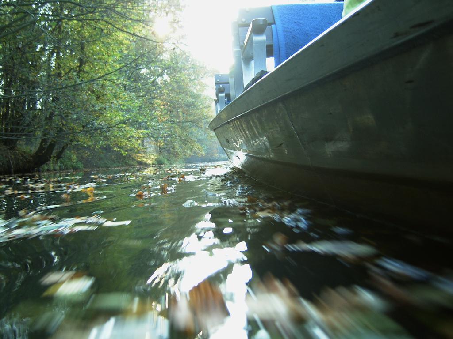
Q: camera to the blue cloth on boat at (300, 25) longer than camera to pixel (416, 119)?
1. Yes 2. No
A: 1
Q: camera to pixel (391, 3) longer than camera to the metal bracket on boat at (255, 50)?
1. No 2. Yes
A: 1
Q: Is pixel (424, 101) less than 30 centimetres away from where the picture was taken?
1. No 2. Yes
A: 1
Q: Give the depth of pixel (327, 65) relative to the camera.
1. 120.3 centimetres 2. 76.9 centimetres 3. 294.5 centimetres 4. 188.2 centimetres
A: 2
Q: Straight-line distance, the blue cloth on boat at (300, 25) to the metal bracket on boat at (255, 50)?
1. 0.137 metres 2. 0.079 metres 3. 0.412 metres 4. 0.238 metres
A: 3
